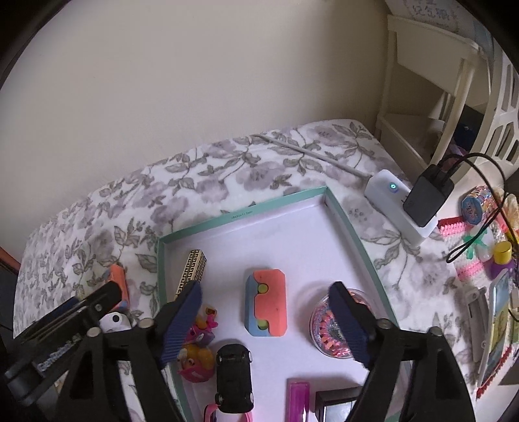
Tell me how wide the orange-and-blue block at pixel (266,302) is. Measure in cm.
4.2
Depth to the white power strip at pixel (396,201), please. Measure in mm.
217
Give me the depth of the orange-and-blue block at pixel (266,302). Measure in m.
0.185
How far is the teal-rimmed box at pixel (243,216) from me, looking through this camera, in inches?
9.6
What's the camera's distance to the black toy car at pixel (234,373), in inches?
5.7
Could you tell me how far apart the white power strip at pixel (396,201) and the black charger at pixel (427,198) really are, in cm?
5.6
